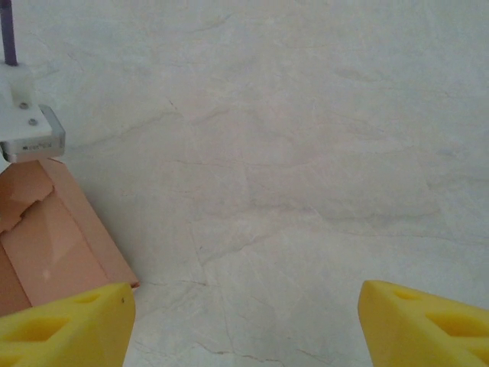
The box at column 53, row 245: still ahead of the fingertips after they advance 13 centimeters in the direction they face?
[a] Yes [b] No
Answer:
[a] Yes
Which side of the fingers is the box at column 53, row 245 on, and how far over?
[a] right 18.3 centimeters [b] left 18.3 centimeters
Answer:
[b] left 18.3 centimeters
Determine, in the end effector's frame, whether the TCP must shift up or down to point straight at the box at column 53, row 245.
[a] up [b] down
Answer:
[b] down
